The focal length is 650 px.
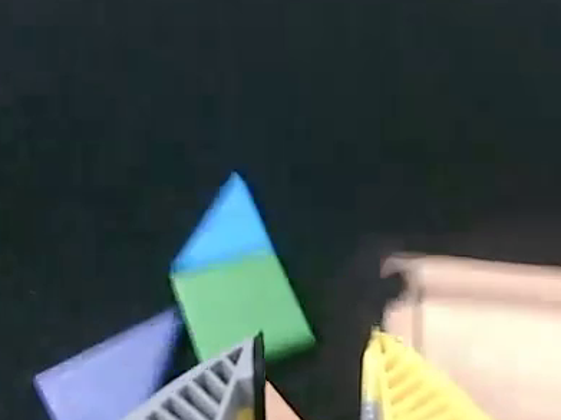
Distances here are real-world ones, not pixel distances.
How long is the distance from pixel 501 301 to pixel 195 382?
0.133m

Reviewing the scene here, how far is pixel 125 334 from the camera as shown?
20.4 centimetres

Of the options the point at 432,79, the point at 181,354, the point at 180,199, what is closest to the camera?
the point at 181,354

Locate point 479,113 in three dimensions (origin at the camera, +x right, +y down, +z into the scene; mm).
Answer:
(83, -40, 273)

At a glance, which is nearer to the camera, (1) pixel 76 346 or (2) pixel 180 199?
(1) pixel 76 346

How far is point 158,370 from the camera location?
0.189 meters

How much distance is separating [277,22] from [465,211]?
129 mm

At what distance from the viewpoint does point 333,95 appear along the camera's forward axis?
0.277 meters

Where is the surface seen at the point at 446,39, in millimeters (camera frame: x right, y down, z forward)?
(76, -78, 302)

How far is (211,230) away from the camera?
22.3 centimetres

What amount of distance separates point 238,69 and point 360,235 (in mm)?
99

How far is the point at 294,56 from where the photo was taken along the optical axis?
291 millimetres

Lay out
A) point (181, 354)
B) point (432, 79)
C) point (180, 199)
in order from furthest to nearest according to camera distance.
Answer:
point (432, 79)
point (180, 199)
point (181, 354)

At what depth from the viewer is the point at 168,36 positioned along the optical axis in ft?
0.975

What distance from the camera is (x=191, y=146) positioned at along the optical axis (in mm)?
256

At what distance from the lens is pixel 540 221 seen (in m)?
0.239

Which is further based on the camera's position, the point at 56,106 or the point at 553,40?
the point at 553,40

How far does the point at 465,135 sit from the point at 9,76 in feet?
0.619

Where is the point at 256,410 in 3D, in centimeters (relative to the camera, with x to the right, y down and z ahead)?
(-0.5, 3.8, 12.1)

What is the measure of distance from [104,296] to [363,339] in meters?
0.085

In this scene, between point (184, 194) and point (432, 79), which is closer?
point (184, 194)

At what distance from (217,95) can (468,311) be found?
13.5cm

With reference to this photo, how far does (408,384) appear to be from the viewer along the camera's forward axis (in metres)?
0.116
